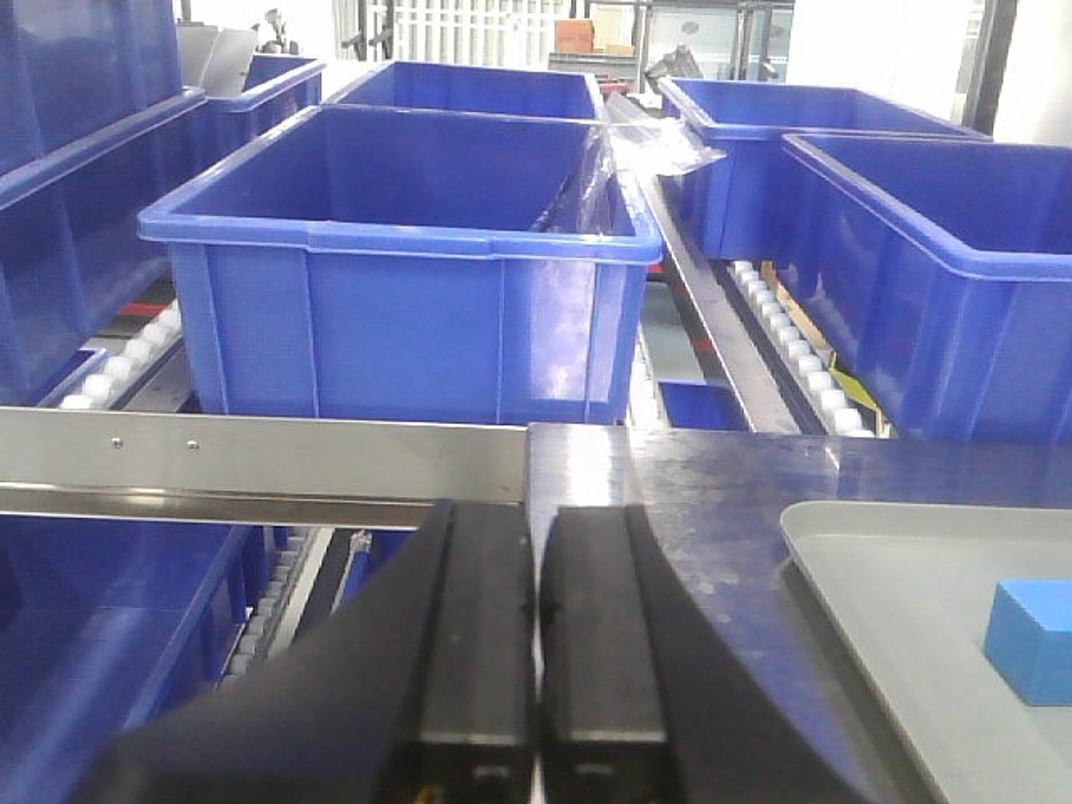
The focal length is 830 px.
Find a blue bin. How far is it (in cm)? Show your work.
Pixel: (365, 275)
Edges: (171, 255), (644, 272)
Span in the image = sqrt((644 - 171)**2 + (272 - 255)**2) = 473 px
True span ~ 31.8 cm
Depth = focal length * true span / span in the image = 830 * 31.8 / 473 = 55.8 cm
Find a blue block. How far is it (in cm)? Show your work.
Pixel: (1029, 635)
Edges: (1027, 580), (1027, 702)
Span in the image = 702 - 580 = 122 px
True span ~ 4.7 cm
Depth = focal length * true span / span in the image = 830 * 4.7 / 122 = 32.0 cm
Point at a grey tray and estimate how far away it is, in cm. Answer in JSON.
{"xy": [901, 577], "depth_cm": 40.9}
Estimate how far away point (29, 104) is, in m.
0.64
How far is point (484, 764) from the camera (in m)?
0.07
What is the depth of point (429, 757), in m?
0.07
